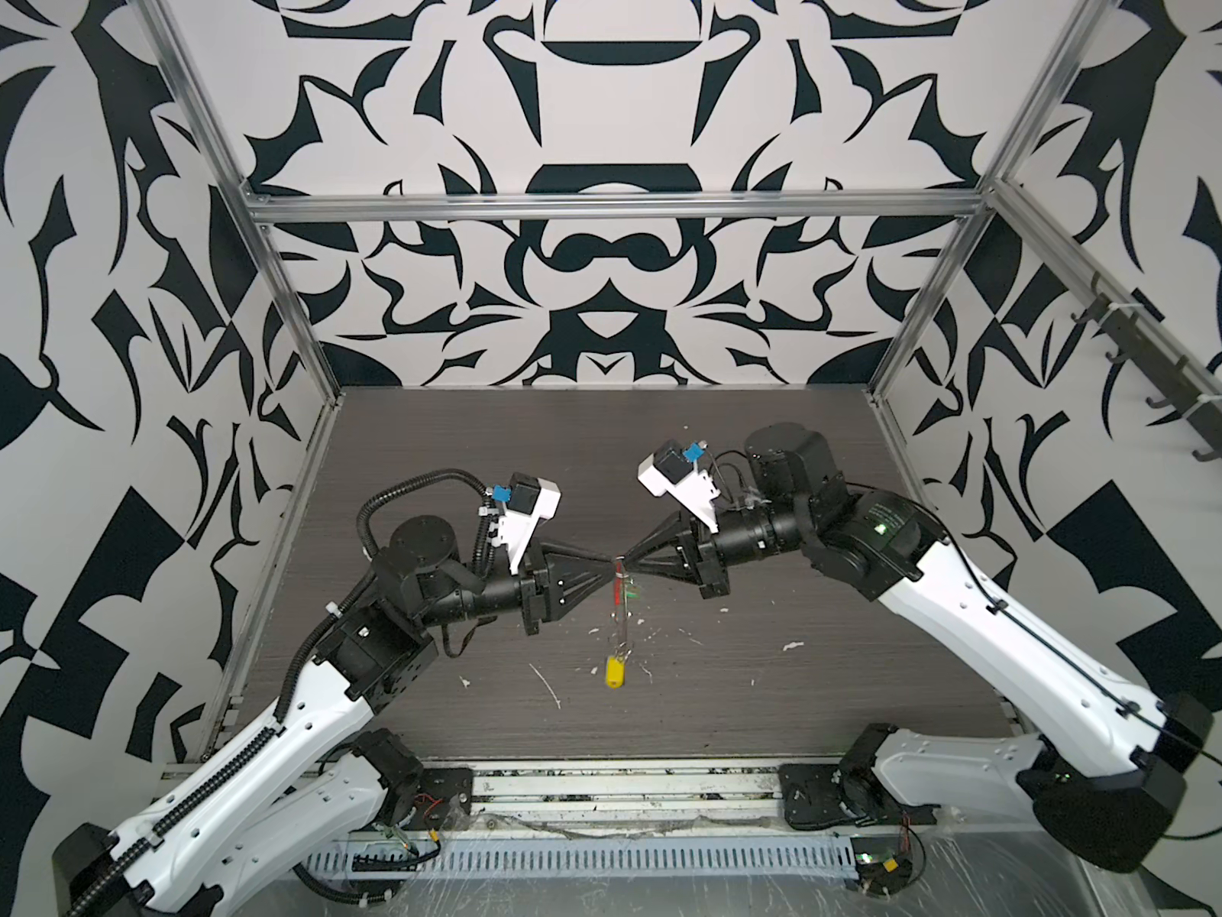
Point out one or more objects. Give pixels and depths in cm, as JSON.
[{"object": "white slotted cable duct", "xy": [765, 855], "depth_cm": 71.7}]
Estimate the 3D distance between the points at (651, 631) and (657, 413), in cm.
49.6
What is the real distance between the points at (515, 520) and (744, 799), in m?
0.527
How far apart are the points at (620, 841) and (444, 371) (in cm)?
90.2
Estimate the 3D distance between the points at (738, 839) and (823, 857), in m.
0.103
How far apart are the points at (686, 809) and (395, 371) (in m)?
0.970
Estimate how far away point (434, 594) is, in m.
0.520
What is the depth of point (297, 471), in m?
1.164
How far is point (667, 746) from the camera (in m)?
0.799
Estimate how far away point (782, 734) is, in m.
0.804
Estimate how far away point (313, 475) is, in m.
1.133
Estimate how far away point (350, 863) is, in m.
0.713
